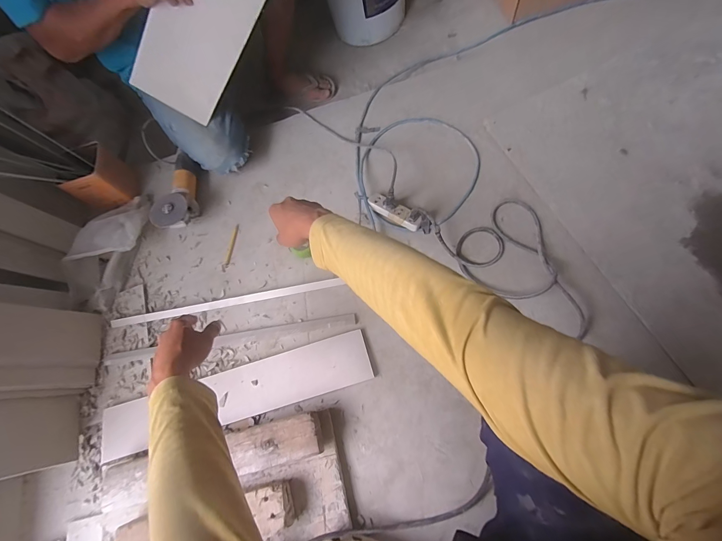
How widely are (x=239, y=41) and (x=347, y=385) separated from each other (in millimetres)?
780

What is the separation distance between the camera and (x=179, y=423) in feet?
1.13

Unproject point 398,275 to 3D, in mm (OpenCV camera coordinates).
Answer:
(37, 5, 313)

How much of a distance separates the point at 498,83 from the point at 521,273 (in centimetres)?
57.1

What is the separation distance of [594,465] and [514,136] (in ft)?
2.69

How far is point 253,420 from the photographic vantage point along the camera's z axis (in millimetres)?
670

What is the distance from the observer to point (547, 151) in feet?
2.57

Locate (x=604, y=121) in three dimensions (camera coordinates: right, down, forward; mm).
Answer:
(624, -380, 827)

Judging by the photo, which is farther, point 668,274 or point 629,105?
point 629,105

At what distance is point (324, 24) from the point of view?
1.09 m

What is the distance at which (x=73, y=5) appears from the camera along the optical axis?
2.106ft

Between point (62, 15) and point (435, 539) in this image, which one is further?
point (62, 15)

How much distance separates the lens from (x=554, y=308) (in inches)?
26.28

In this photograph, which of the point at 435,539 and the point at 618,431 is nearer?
the point at 618,431

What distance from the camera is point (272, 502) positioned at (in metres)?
0.56

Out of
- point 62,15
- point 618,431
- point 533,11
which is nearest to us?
point 618,431

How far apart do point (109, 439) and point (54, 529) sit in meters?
0.18

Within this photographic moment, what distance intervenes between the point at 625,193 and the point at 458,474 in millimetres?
712

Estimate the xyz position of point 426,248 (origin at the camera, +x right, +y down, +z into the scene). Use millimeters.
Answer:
(157, -51, 771)

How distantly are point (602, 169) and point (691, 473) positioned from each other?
79.0 cm

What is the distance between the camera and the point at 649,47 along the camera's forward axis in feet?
2.77

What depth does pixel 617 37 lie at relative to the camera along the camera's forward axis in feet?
2.79

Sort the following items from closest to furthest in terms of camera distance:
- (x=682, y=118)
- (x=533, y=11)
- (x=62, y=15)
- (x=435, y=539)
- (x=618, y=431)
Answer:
(x=618, y=431)
(x=435, y=539)
(x=62, y=15)
(x=682, y=118)
(x=533, y=11)
